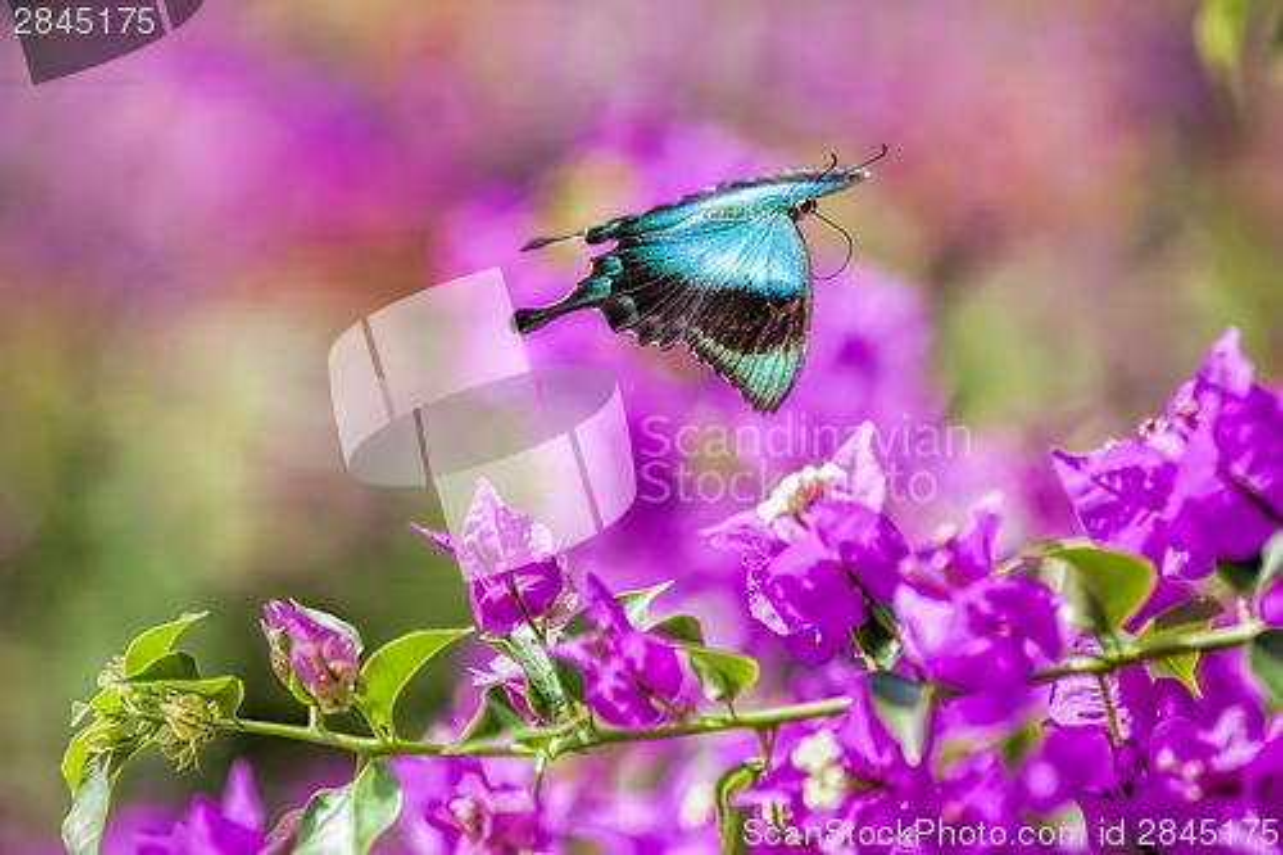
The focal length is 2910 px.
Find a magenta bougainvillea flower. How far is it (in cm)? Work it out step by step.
Pixel: (506, 563)
Edge pixels: (470, 507), (545, 614)
Size in the image = sqrt((545 - 470)**2 + (614 - 507)**2) = 131 px
True size ~ 3.5 cm
Distance from the camera = focal length * true size / size in the image = 2910 * 3.5 / 131 = 77.7 cm
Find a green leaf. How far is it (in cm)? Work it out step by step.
Pixel: (201, 689)
Edge pixels: (129, 681), (242, 697)
Size in the image = sqrt((242 - 129)**2 + (697 - 681)**2) = 114 px
True size ~ 3.0 cm
Distance from the camera = focal length * true size / size in the image = 2910 * 3.0 / 114 = 76.6 cm
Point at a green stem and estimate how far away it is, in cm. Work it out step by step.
Pixel: (737, 715)
Edge pixels: (214, 722), (1261, 630)
Size in the image = sqrt((1261 - 214)**2 + (722 - 630)**2) = 1051 px
True size ~ 27.1 cm
Distance from the camera = focal length * true size / size in the image = 2910 * 27.1 / 1051 = 75.0 cm
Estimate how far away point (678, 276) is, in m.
0.952
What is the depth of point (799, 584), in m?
0.752
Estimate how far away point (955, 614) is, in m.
0.712
